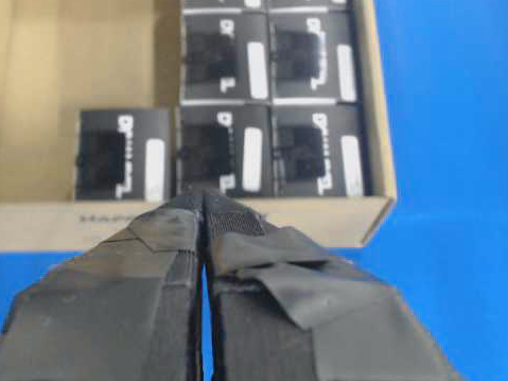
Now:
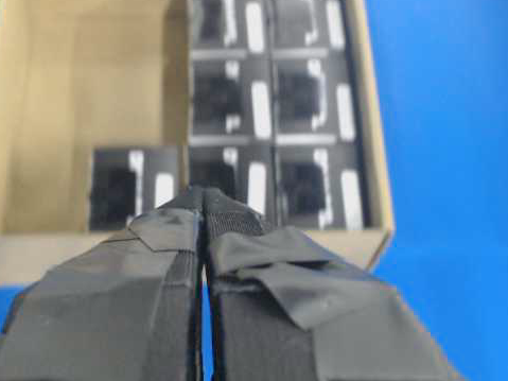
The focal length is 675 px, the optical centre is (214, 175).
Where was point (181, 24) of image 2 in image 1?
out of view
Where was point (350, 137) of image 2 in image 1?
[351, 98]
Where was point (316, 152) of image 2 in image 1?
[315, 115]
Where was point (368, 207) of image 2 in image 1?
[369, 173]
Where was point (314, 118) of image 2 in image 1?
[313, 78]
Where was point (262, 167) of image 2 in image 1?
[258, 131]
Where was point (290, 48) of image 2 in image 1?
[288, 5]
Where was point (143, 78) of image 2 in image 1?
[133, 36]
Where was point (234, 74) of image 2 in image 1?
[229, 33]
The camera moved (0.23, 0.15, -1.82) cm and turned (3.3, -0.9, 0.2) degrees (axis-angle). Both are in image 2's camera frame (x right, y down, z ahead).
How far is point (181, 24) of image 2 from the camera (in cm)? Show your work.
In image 1: out of view, so can't triangulate
Depth ≈ 48.9 cm
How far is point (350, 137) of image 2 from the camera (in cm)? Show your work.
In image 1: (351, 98)
Lens distortion: small
Corrected for the turn = (351, 98) rotated by (-3.3, 0.9, -0.2) degrees = (361, 136)
Disparity in x = 361 − 350 = 11 px
Pixels from centre = 361 − 214 = 147 px
Depth = (focal length × move right − pixels from centre × move ahead) ÷ disparity = (675 × 0.23 − 147 × (-1.82)) ÷ 11 = (155.25 − (-267.54)) ÷ 11 = 422.79 ÷ 11 = 38.4 cm
